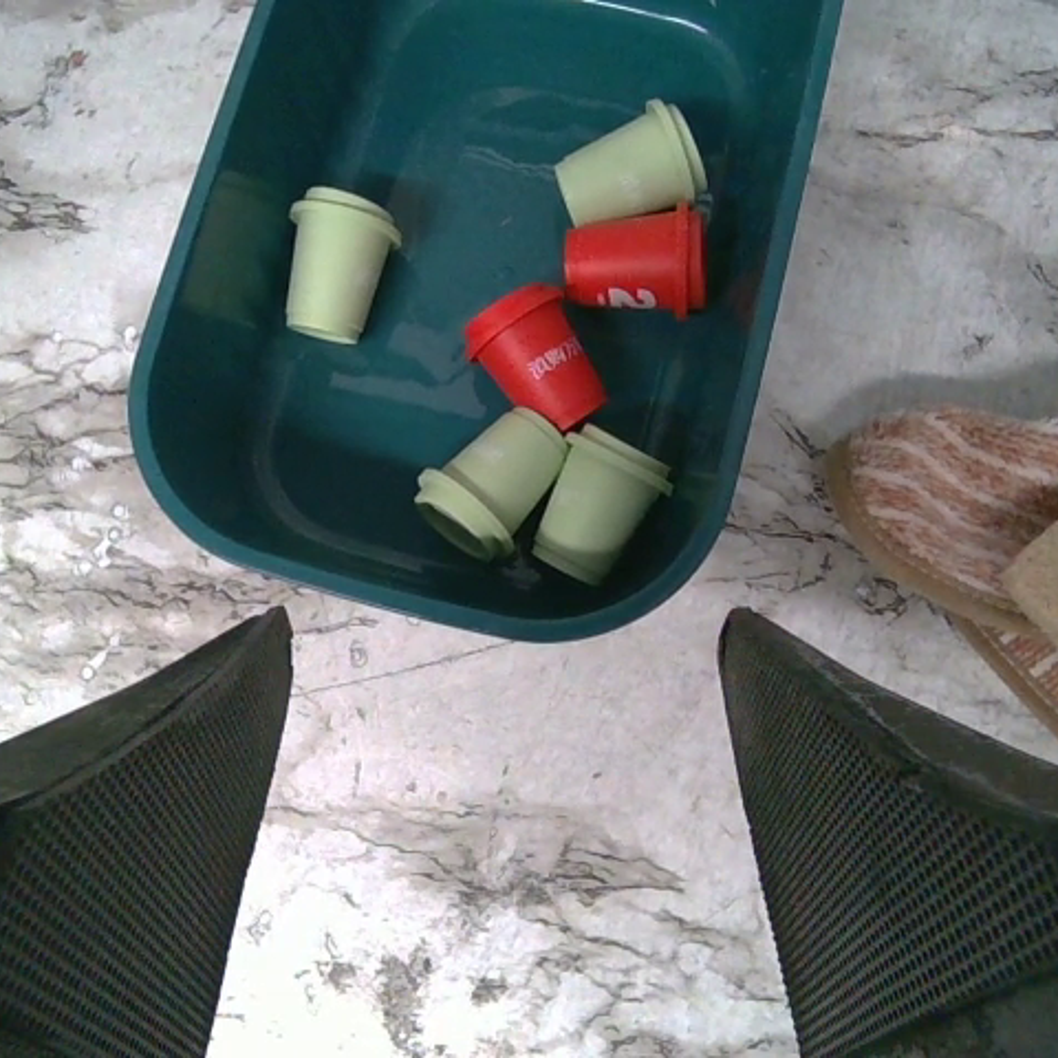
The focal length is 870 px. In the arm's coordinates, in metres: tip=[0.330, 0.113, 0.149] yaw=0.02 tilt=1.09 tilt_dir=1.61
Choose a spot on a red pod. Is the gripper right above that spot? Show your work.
Red pod: pixel (525, 342)
Going straight down, the gripper lands at: (525, 677)
Error right in the picture ≈ 0.003 m
Error up in the picture ≈ 0.099 m
Picture right, in the arm's axes = (cos(yaw), sin(yaw)) = (cos(0.02), sin(0.02)) = (1.000, 0.020)
Picture up, in the arm's axes = (-sin(yaw), cos(yaw)) = (-0.020, 1.000)
Move = error right * picture right + error up * picture up = 0.003 * (1.000, 0.020) + 0.099 * (-0.020, 1.000) = (0.001, 0.099) m
Goal = tip + move = (0.330, 0.113) + (0.001, 0.099) = (0.331, 0.212) m
Length of the move = sqrt(0.001^2 + 0.099^2) = 0.099 m
Lined up (within 0.02 m)? 0.099 >= 0.02, so no
